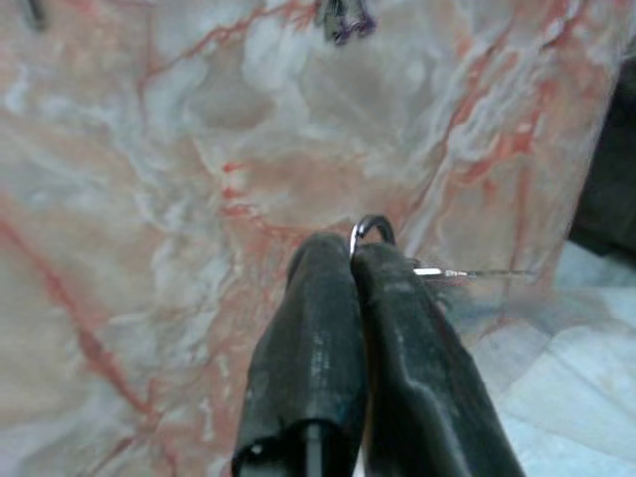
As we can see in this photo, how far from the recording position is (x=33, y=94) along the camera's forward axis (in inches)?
9.59

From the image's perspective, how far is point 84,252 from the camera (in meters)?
0.300

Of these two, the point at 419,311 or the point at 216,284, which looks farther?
the point at 216,284

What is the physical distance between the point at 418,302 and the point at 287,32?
28.7 cm

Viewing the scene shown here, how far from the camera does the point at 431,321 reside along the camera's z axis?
0.206 ft

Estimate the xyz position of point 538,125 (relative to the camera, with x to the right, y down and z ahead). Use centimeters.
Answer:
(27.9, -13.2, 50.4)

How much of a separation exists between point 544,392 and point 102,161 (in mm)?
917

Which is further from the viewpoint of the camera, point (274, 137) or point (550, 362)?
point (550, 362)

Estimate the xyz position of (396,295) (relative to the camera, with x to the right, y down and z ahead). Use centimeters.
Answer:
(1.3, 1.1, 6.7)

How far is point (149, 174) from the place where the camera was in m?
0.297

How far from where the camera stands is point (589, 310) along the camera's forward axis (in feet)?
2.857

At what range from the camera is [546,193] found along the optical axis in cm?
58.9

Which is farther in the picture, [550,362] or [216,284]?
[550,362]

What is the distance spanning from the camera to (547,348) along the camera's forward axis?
0.857 metres

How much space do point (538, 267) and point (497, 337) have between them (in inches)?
6.31

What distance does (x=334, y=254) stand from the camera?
80 mm

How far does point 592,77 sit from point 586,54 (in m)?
0.041

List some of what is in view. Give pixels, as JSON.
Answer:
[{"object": "small metal key ring", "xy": [372, 231]}]
